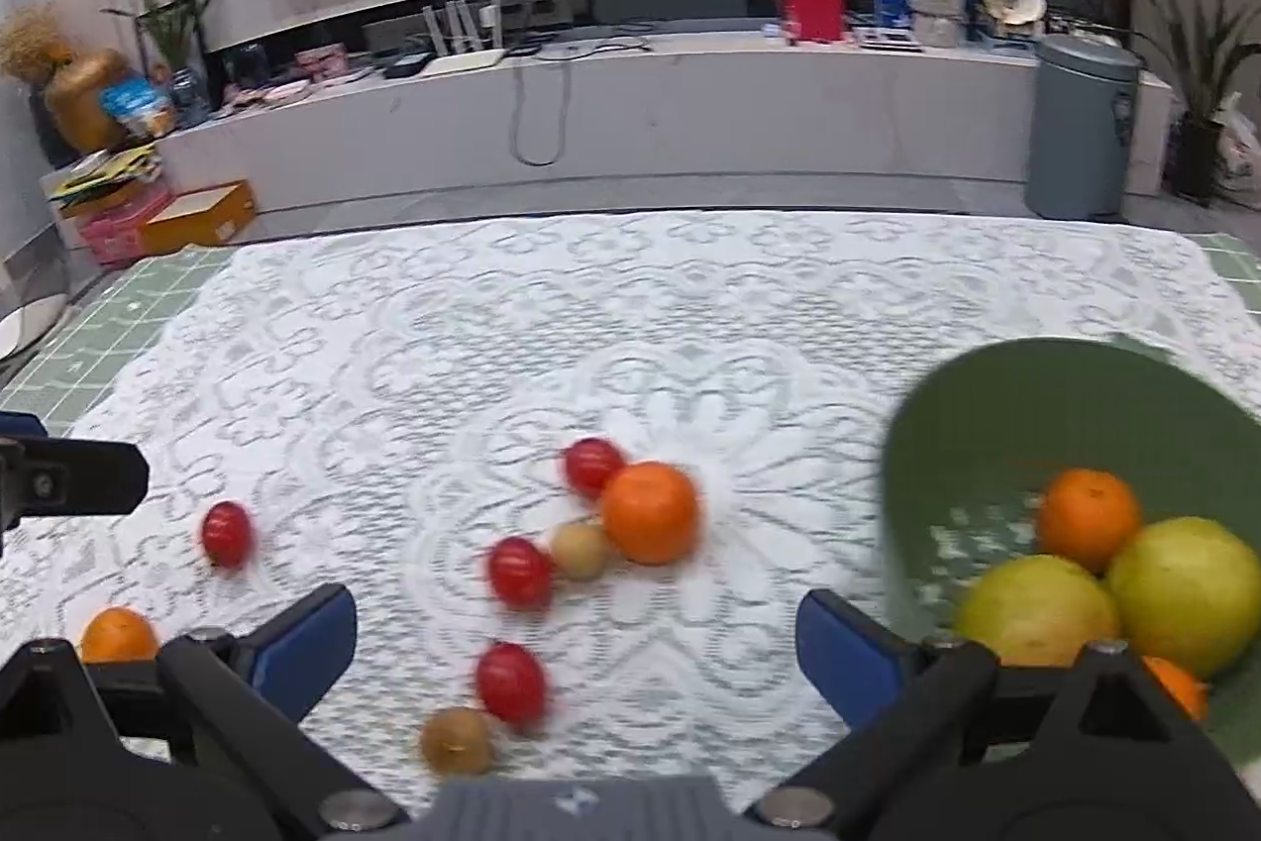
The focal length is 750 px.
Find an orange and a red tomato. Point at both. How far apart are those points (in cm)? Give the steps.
Orange: at (652, 501), depth ~ 30.3 cm
Red tomato: at (515, 568), depth ~ 29.8 cm
Offset in the image plane ~ 6.2 cm
Depth offset = 30.3 - 29.8 = 0.5 cm
Total distance = sqrt(offset in the image plane**2 + depth offset**2) = sqrt(6.2**2 + 0.5**2) = 6.2 cm
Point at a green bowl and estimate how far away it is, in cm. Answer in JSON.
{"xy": [1004, 416], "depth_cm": 28.0}
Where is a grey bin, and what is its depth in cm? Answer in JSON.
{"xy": [1087, 85], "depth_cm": 114.0}
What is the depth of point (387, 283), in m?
0.573
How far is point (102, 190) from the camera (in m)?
1.838
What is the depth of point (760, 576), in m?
0.305
